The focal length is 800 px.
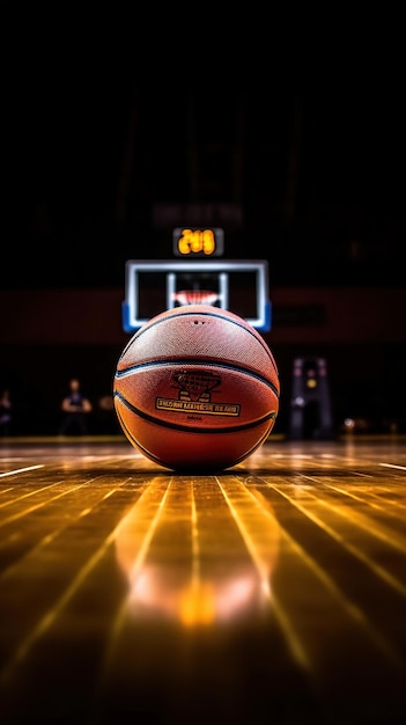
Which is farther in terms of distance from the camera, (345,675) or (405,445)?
(405,445)

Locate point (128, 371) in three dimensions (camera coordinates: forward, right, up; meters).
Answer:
(4.02, -0.37, -0.04)

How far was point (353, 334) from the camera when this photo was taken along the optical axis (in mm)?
17156

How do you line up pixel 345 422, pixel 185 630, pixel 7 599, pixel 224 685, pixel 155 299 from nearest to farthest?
pixel 224 685
pixel 185 630
pixel 7 599
pixel 155 299
pixel 345 422

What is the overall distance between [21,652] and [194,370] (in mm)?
2741

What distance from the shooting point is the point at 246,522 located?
2.40 m

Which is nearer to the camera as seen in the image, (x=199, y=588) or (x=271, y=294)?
(x=199, y=588)

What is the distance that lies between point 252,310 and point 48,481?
43.7ft

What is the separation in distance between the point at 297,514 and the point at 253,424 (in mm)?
1388

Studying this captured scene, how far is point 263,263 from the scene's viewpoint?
13.4 metres

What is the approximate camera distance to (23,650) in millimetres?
1150

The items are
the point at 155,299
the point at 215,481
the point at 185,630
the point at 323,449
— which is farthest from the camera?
the point at 155,299

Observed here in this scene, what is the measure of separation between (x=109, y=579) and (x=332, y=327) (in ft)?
52.2

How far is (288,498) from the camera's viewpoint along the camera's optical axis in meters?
3.12

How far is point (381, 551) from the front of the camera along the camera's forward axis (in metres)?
1.91

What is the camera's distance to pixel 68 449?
1003 centimetres

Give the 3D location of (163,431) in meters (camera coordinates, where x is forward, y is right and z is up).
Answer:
(3.91, -0.19, -0.34)

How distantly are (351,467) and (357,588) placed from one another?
3833 mm

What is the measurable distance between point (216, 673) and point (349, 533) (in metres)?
1.21

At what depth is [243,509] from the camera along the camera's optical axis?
8.98 feet

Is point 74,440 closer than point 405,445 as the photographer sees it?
No

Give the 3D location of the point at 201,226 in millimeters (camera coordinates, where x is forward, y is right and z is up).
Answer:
(18312, -27, 3116)

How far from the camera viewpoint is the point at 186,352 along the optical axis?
3.87 meters
